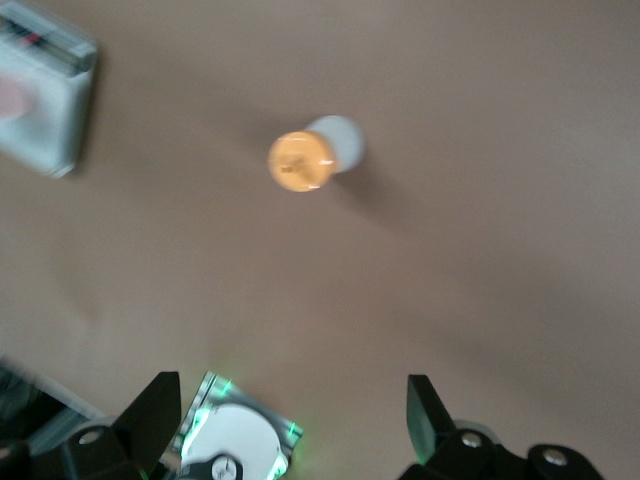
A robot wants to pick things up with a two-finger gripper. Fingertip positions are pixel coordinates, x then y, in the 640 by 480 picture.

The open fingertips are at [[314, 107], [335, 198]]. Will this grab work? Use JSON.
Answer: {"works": true}

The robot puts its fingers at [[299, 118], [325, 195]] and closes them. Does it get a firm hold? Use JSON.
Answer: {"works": true}

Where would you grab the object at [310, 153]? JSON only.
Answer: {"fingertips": [[295, 121], [325, 193]]}

